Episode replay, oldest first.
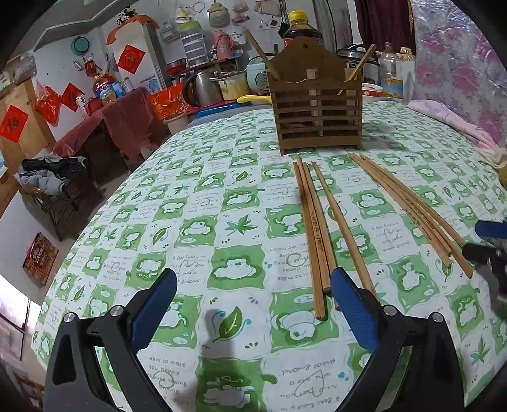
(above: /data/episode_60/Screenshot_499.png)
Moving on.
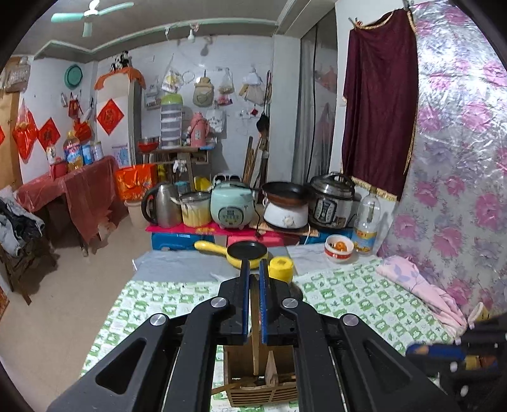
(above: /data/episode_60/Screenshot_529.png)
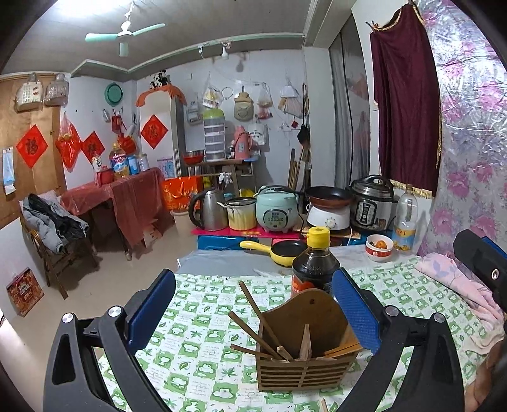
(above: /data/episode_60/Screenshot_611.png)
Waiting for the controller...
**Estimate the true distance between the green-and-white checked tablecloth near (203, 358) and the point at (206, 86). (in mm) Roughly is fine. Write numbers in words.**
Two thousand seven hundred twenty-three millimetres

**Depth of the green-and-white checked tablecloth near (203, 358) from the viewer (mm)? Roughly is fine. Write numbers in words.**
Three hundred nine millimetres

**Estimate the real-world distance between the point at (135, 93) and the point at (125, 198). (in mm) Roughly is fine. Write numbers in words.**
Two thousand sixty-one millimetres

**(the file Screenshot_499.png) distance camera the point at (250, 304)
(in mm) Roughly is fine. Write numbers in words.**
One hundred twenty-seven millimetres

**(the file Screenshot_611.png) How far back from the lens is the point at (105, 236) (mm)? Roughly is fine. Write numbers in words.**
One thousand eight hundred ninety-nine millimetres

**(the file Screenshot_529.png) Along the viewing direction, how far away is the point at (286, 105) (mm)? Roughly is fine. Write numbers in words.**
One thousand nine hundred thirty-two millimetres

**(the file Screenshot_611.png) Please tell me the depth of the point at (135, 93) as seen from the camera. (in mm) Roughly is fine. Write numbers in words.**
Two thousand one hundred seventy millimetres

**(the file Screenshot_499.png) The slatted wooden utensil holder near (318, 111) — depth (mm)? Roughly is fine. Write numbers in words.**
Two hundred fifty-one millimetres

